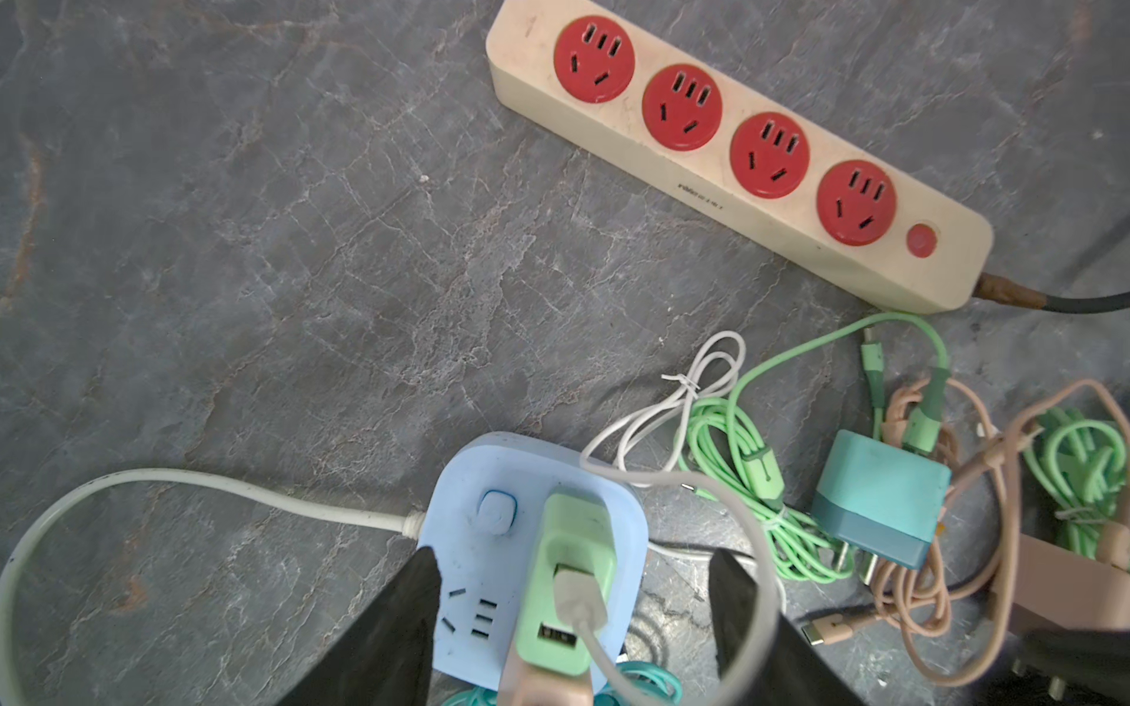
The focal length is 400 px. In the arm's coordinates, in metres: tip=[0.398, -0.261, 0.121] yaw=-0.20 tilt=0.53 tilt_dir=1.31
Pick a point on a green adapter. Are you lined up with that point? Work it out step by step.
Green adapter: at (574, 549)
Spot straight below the gripper: (570, 515)
Gap right in the picture ≈ 0.001 m
Gap up in the picture ≈ -0.007 m
Picture right, in the arm's axes = (cos(yaw), sin(yaw)) = (cos(-0.20), sin(-0.20)) = (0.980, -0.199)
Picture up, in the arm's axes = (-sin(yaw), cos(yaw)) = (0.199, 0.980)
Move = gap right × picture right + gap up × picture up = 0.001 × (0.980, -0.199) + (-0.007) × (0.199, 0.980) = (0.000, -0.007) m
Target = tip + move = (0.398, -0.261) + (0.000, -0.007) = (0.398, -0.268) m
Distance to move = √(0.000² + (-0.007)²) = 0.007 m
Lined up (within 0.02 m)? 0.007 < 0.02, so yes
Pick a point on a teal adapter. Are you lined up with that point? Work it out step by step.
Teal adapter: at (881, 494)
Spot straight below the gripper: (570, 515)
Gap right in the picture ≈ 0.135 m
Gap up in the picture ≈ -0.003 m
Picture right, in the arm's axes = (cos(yaw), sin(yaw)) = (cos(-0.20), sin(-0.20)) = (0.980, -0.199)
Picture up, in the arm's axes = (-sin(yaw), cos(yaw)) = (0.199, 0.980)
Move = gap right × picture right + gap up × picture up = 0.135 × (0.980, -0.199) + (-0.003) × (0.199, 0.980) = (0.132, -0.030) m
Target = tip + move = (0.398, -0.261) + (0.132, -0.030) = (0.530, -0.291) m
Distance to move = √(0.132² + (-0.030)²) = 0.135 m
Lined up (within 0.02 m)? 0.135 ≥ 0.02, so no
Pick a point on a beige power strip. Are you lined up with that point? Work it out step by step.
Beige power strip: at (734, 153)
Spot straight below the gripper: (570, 515)
Gap right in the picture ≈ 0.074 m
Gap up in the picture ≈ 0.137 m
Picture right, in the arm's axes = (cos(yaw), sin(yaw)) = (cos(-0.20), sin(-0.20)) = (0.980, -0.199)
Picture up, in the arm's axes = (-sin(yaw), cos(yaw)) = (0.199, 0.980)
Move = gap right × picture right + gap up × picture up = 0.074 × (0.980, -0.199) + 0.137 × (0.199, 0.980) = (0.100, 0.120) m
Target = tip + move = (0.398, -0.261) + (0.100, 0.120) = (0.498, -0.141) m
Distance to move = √(0.100² + 0.120²) = 0.156 m
Lined up (within 0.02 m)? 0.156 ≥ 0.02, so no
